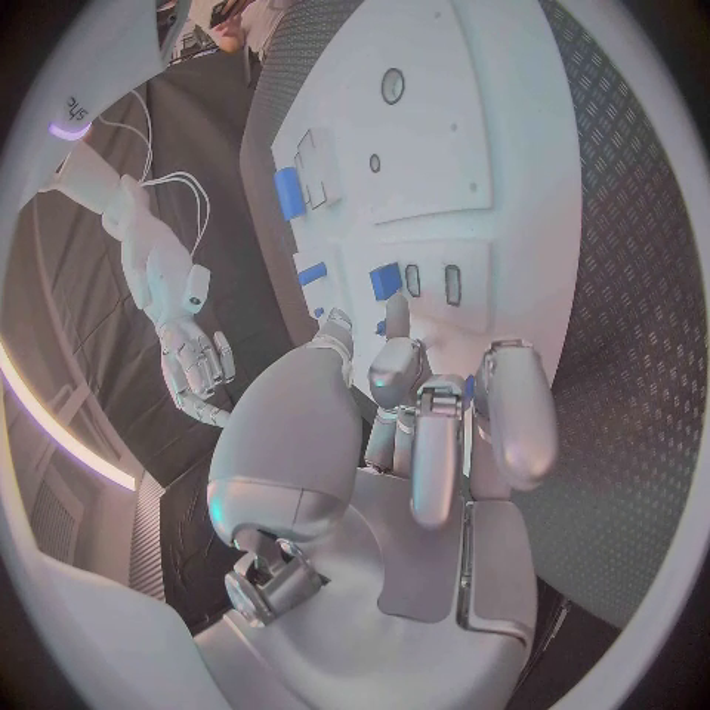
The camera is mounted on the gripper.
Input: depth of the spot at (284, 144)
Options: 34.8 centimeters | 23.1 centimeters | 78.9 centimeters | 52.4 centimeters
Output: 23.1 centimeters
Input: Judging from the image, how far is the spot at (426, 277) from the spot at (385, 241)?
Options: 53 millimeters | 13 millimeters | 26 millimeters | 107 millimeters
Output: 53 millimeters
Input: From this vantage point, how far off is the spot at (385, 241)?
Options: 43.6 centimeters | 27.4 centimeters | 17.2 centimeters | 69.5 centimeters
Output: 17.2 centimeters
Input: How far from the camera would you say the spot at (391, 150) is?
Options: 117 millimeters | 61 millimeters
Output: 117 millimeters
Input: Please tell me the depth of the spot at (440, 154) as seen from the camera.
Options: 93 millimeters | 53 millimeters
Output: 93 millimeters
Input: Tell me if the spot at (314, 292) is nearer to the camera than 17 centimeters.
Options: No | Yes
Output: No
